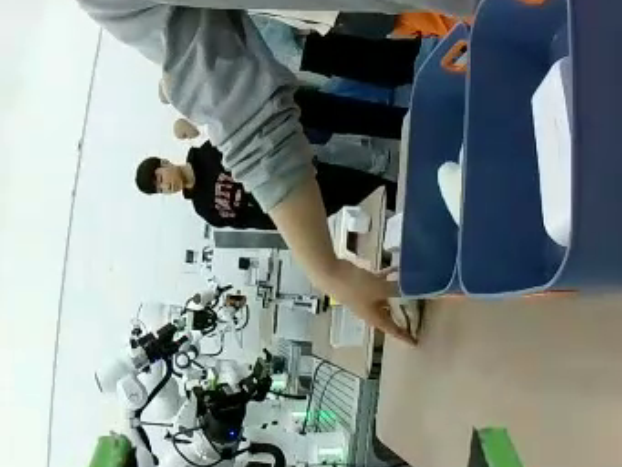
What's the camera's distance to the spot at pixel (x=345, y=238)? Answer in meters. 2.388
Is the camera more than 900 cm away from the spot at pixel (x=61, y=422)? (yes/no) no
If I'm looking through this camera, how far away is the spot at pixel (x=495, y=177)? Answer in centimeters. 59.2
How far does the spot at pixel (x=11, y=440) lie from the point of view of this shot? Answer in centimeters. 400.8
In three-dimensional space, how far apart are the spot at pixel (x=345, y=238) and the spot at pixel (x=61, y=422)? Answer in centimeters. 280.8
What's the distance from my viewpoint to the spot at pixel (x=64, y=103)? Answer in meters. 4.437
